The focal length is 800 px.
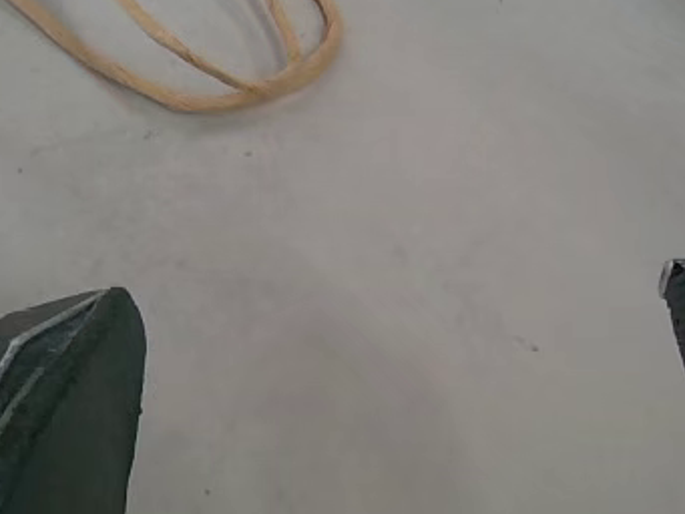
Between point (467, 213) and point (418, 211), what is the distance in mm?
12

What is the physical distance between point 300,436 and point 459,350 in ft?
0.128

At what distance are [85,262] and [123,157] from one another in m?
0.027

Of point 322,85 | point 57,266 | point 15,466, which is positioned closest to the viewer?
point 15,466

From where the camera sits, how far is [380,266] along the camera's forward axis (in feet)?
0.540

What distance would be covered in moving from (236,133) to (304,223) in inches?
1.03

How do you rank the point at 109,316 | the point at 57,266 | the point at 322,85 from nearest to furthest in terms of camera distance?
the point at 109,316 < the point at 57,266 < the point at 322,85

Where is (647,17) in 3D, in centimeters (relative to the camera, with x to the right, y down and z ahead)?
(10.2, -8.1, 26.8)

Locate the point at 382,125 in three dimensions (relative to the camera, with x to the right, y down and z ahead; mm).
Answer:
(10, -31, 190)

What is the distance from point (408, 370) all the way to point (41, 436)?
0.096 metres

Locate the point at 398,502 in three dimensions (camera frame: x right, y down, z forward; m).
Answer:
(0.010, 0.042, 0.136)

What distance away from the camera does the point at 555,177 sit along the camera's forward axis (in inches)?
7.91

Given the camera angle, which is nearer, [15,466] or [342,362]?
[15,466]

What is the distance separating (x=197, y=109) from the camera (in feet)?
0.560

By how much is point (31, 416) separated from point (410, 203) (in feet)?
0.405

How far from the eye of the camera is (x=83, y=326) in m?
0.079

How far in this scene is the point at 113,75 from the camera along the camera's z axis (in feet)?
0.547

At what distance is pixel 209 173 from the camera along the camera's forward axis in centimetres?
16.3

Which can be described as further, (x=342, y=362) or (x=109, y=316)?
(x=342, y=362)

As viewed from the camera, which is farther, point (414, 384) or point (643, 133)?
point (643, 133)

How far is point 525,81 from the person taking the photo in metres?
0.223

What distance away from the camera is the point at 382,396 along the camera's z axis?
147 mm

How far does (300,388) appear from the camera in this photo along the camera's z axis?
5.60 inches
